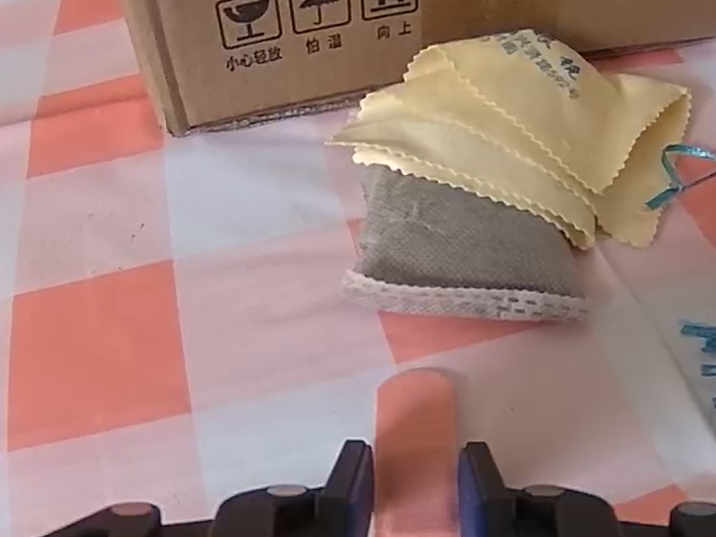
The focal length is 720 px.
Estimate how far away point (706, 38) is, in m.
0.30
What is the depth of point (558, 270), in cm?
19.4
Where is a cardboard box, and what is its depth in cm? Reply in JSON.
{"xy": [263, 4], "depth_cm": 21.2}
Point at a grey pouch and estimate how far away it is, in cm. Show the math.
Location: (438, 249)
Edge pixels: (361, 235), (577, 275)
Span in pixels = √((577 - 361)² + (275 - 235)²) = 220 px
Real span ≈ 6.1 cm
Distance = focal length · real span / span in pixels = 720 · 6.1 / 220 = 20.0 cm
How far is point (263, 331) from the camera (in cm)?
19.2
